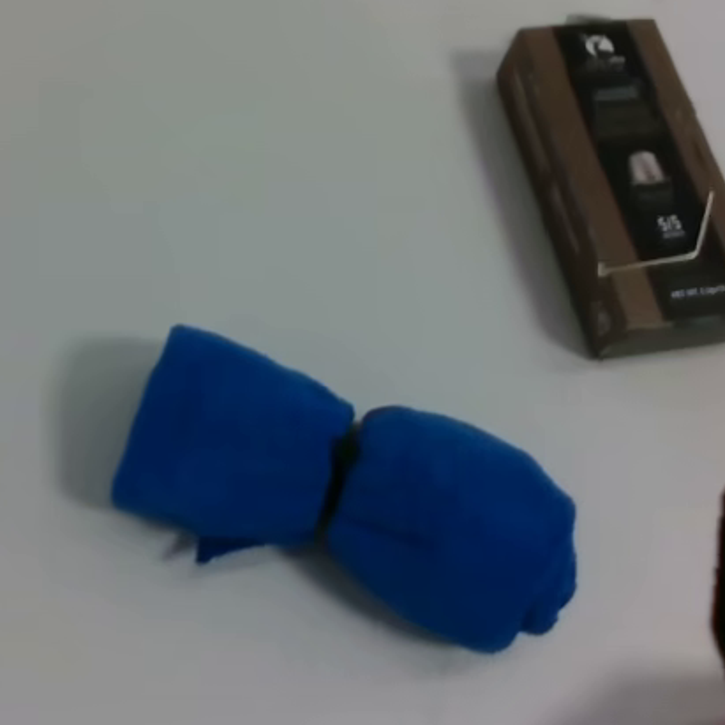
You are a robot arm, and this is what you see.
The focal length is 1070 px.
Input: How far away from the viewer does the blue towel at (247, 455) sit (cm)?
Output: 34.5 cm
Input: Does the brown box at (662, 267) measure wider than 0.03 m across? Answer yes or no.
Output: yes
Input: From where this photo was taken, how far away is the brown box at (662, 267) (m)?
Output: 0.421 m
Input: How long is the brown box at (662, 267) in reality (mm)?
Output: 150 mm
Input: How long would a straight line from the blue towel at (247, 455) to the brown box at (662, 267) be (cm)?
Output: 18.8 cm
